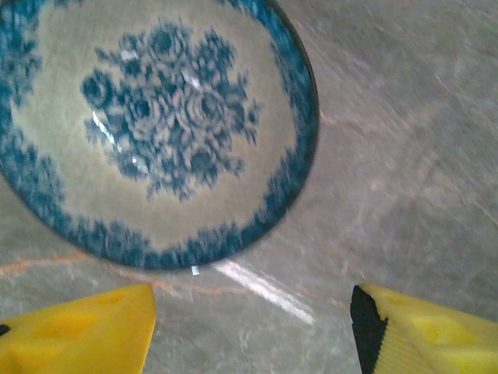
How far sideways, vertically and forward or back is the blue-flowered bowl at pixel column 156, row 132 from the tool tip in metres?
To get to the blue-flowered bowl at pixel column 156, row 132: 0.046 meters to the left, 0.031 meters up and 0.078 meters forward.
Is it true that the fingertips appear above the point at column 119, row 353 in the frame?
Yes.
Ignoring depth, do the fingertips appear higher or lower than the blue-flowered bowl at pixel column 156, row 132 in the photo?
In the photo, the fingertips appear lower than the blue-flowered bowl at pixel column 156, row 132.
